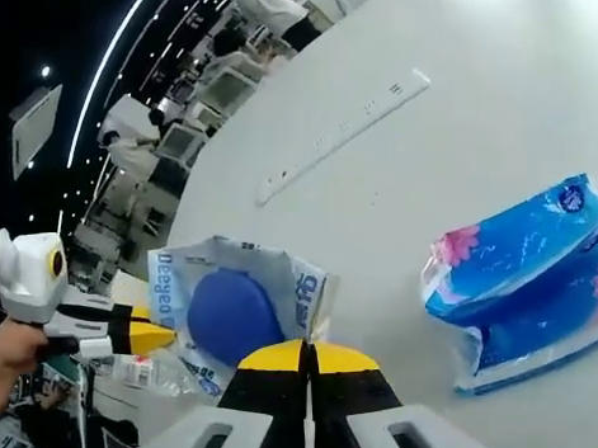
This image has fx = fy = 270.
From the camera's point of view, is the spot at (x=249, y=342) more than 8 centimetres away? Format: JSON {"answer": true}
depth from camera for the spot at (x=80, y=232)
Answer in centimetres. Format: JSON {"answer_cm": 458.9}
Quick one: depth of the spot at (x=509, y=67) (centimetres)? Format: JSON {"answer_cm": 17.6}
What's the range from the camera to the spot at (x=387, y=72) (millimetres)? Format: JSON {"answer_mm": 325}
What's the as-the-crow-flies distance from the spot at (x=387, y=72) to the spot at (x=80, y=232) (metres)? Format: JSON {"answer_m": 6.614}
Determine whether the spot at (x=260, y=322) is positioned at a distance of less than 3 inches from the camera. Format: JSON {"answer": false}
